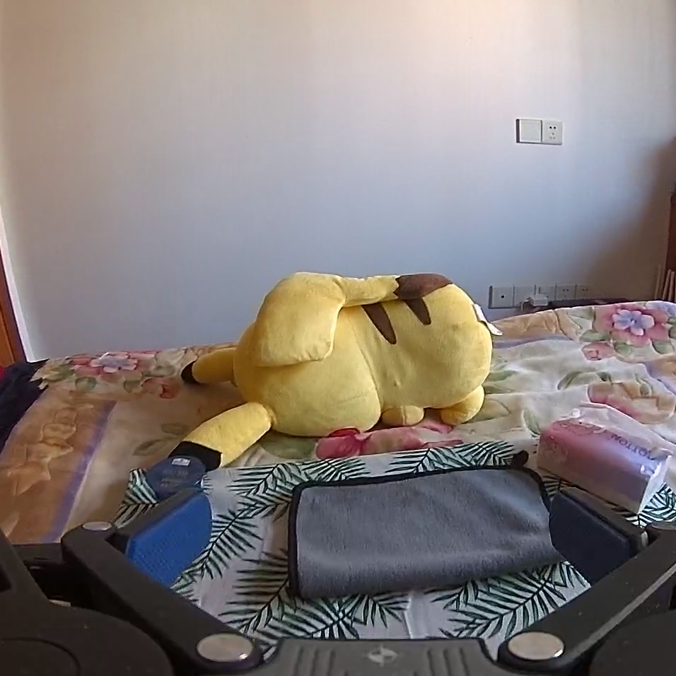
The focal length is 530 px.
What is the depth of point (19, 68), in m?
1.211
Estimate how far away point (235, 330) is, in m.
1.742
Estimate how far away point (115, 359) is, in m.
0.929
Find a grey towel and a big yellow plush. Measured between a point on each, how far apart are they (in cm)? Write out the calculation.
Grey towel: at (463, 524), depth ≈ 52.8 cm
Big yellow plush: at (334, 351), depth ≈ 70.6 cm
Difference across the image ≈ 23.7 cm
Depth difference = 70.6 - 52.8 = 17.8 cm
Distance = √(difference across the image² + depth difference²) = √(23.7² + 17.8²) = 29.6 cm
